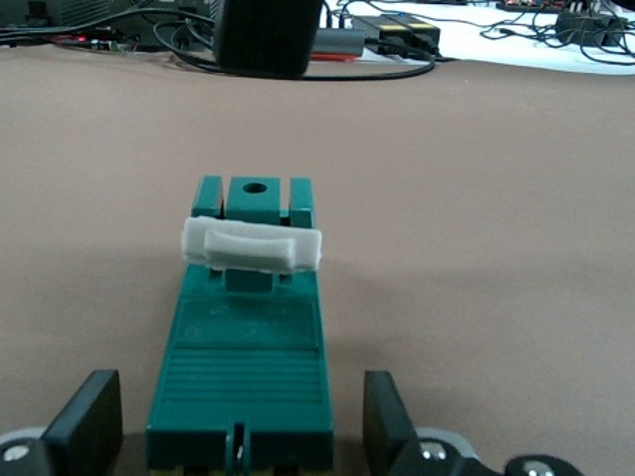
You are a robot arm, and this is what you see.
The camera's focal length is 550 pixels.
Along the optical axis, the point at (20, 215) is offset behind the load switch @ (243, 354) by 117 mm.
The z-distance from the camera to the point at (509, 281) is 237 mm.
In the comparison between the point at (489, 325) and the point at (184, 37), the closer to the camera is the point at (489, 325).
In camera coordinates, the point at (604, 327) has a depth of 213 mm.
